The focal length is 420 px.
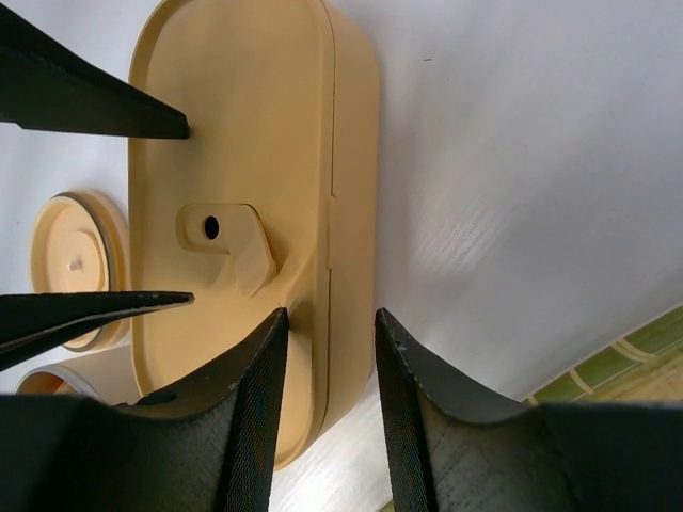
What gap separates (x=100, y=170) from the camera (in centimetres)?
28.0

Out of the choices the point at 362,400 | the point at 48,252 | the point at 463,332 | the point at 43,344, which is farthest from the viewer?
the point at 48,252

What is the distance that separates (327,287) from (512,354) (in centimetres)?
7.5

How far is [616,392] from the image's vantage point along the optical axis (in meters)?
0.133

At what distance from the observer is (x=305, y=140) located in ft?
0.454

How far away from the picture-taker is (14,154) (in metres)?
0.340

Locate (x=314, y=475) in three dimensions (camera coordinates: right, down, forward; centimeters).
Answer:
(-1.4, 10.8, 20.9)

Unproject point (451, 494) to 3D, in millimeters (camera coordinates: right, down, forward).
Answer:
(16, 34, 60)

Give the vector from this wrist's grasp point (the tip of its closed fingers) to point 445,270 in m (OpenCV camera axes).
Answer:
(0.045, -0.016, 0.017)

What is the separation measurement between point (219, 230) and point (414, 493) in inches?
4.79

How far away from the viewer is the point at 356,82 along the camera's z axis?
14.5cm

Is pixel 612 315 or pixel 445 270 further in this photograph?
pixel 445 270

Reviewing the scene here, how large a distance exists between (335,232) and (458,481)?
9.6cm

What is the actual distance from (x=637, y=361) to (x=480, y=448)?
11.1 cm

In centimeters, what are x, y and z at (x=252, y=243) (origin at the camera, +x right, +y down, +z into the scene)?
(-3.2, -0.6, 15.0)

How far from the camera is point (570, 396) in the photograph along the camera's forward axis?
139 mm

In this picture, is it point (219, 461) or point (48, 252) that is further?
point (48, 252)

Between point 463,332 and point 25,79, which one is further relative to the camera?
point 463,332

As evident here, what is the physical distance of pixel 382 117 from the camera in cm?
17.5

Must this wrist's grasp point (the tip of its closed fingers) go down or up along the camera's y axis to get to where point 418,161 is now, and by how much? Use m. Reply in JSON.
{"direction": "up", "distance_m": 0.060}

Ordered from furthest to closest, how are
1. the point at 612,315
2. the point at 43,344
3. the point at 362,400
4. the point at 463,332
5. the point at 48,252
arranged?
the point at 48,252, the point at 362,400, the point at 463,332, the point at 612,315, the point at 43,344

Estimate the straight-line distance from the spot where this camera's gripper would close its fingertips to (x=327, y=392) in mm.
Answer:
26

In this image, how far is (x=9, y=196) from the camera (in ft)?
1.150

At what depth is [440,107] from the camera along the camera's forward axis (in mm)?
162

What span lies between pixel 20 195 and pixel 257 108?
0.995 feet

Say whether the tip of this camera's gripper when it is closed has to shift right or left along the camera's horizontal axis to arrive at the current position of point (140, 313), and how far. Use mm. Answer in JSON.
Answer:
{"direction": "left", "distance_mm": 64}

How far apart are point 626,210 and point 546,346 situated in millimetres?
53
